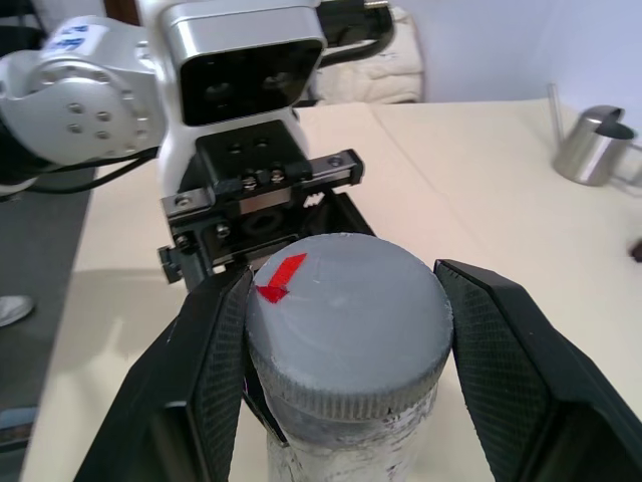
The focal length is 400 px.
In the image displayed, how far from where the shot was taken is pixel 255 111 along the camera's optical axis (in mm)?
142

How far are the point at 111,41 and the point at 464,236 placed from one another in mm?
360

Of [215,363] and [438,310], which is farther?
[438,310]

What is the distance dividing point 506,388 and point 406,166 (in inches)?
18.66

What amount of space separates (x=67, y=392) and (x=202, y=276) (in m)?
0.189

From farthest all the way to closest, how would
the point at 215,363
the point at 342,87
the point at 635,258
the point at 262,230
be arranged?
the point at 342,87 → the point at 635,258 → the point at 262,230 → the point at 215,363

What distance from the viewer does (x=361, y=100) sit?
1016 mm

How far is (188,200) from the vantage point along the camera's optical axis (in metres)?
0.140

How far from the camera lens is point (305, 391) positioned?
0.079 meters

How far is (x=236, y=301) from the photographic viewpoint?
0.087 meters

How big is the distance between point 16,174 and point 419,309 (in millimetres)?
236

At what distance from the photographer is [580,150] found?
510 millimetres

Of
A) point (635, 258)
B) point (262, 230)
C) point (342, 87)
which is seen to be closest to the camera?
point (262, 230)

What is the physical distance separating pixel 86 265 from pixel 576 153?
0.585 m

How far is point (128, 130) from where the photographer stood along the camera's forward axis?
0.196 m

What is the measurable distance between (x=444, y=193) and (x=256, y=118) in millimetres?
378

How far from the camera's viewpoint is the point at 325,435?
0.087 metres

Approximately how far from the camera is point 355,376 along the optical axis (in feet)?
0.258

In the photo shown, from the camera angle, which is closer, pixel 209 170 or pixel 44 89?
pixel 209 170

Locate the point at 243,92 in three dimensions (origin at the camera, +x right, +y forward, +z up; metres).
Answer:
(-0.023, 0.128, 0.047)

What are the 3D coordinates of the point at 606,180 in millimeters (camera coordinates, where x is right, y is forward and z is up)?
(387, 518, 77)

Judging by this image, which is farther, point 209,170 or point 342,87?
point 342,87

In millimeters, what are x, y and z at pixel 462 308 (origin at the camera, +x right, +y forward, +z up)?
(35, 92, -16)
